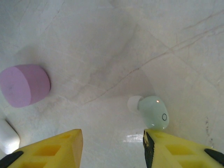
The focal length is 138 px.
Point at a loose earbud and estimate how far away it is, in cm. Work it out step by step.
Position in the image: (151, 112)
Edge pixels: (135, 95), (167, 125)
Apparent size = √((167 − 135)² + (125 − 95)²) = 44 px
True size ≈ 2.9 cm
Distance from the camera = focal length × true size ÷ apparent size = 138 × 2.9 ÷ 44 = 9.1 cm
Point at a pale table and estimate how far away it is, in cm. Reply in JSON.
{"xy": [105, 52], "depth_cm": 9.9}
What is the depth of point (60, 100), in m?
0.142
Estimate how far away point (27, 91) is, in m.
0.121
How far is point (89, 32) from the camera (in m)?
0.101
